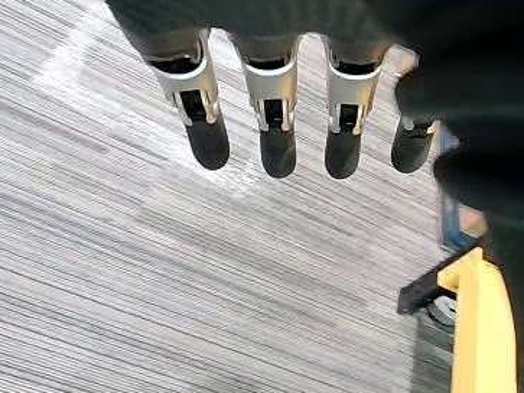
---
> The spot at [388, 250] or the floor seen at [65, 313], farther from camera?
the spot at [388, 250]
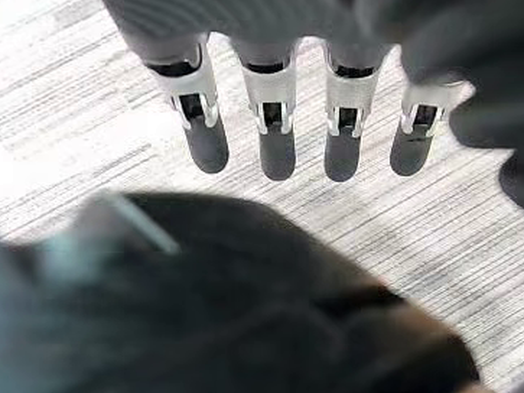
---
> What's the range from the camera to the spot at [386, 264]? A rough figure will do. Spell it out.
fifty-seven centimetres
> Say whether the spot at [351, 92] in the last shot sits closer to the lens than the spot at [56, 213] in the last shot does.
yes
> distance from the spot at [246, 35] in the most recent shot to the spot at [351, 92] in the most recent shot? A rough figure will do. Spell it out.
six centimetres
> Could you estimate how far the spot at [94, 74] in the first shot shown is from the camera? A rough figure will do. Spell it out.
seventy-seven centimetres
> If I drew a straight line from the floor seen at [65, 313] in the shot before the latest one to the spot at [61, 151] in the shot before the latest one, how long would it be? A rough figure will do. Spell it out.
twenty-four centimetres
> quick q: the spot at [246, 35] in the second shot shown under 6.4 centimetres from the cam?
no
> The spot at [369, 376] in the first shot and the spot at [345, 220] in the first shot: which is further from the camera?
the spot at [345, 220] in the first shot
